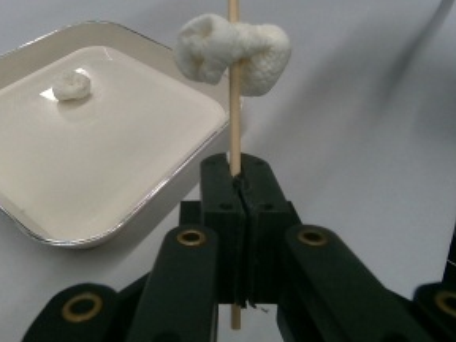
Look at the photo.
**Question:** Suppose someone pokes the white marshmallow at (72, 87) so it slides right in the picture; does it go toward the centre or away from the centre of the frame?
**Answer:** toward the centre

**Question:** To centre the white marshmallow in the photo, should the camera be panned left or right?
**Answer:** left

